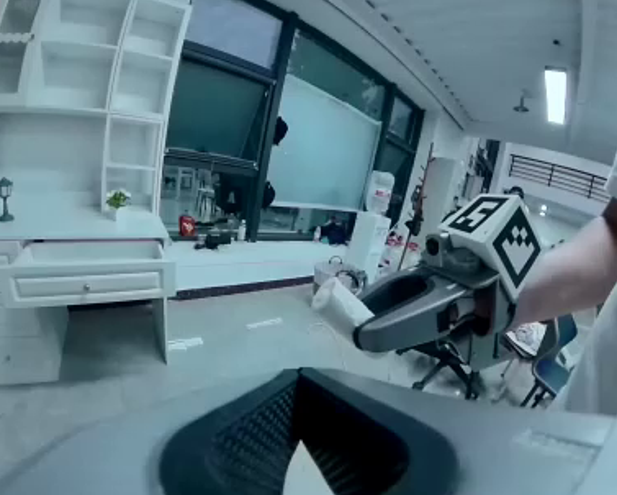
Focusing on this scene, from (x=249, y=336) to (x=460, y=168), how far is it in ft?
11.826

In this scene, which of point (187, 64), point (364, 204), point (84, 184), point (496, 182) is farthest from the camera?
point (496, 182)

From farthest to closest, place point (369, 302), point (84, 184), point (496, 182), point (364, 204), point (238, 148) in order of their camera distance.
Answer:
point (496, 182)
point (364, 204)
point (238, 148)
point (84, 184)
point (369, 302)

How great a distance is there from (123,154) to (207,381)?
4.660 ft

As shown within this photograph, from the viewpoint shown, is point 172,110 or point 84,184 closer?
point 84,184

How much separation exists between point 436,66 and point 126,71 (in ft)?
11.101

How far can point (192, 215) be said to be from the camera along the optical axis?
2.006m

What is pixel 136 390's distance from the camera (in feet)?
3.133

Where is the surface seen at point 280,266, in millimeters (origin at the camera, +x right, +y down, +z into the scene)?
(-259, 177, 2288)

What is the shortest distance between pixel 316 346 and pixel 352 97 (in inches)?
104.29

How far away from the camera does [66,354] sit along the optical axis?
37.15 inches

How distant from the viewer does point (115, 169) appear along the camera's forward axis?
120.6 centimetres

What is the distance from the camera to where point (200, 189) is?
196.7cm

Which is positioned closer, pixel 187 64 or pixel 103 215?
pixel 103 215

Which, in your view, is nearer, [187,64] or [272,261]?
[187,64]

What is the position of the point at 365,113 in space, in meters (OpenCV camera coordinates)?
(0.721, -1.641, 2.818)

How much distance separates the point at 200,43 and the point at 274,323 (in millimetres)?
2258

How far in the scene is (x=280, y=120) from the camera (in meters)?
2.113

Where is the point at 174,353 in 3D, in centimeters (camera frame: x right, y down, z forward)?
(-79.1, 63.2, 127.1)

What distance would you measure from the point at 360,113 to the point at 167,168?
223.8 cm

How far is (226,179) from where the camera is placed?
6.802 feet

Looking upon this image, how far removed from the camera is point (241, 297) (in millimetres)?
2058

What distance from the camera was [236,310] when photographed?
1861 mm
